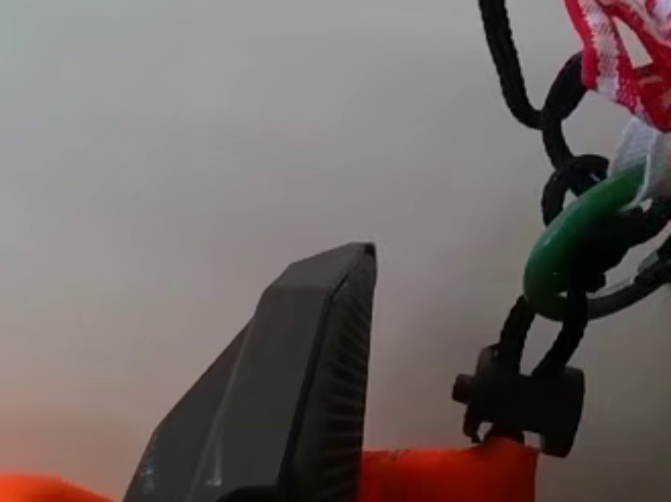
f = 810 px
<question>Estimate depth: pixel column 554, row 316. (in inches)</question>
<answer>3.4 in</answer>
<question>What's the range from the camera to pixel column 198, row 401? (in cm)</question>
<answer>7.5 cm</answer>
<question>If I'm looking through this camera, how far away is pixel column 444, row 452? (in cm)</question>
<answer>9.2 cm</answer>
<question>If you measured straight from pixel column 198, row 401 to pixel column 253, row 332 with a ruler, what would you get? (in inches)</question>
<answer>0.3 in</answer>
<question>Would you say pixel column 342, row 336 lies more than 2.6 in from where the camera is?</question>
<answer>Yes</answer>
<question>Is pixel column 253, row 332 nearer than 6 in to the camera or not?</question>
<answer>Yes</answer>
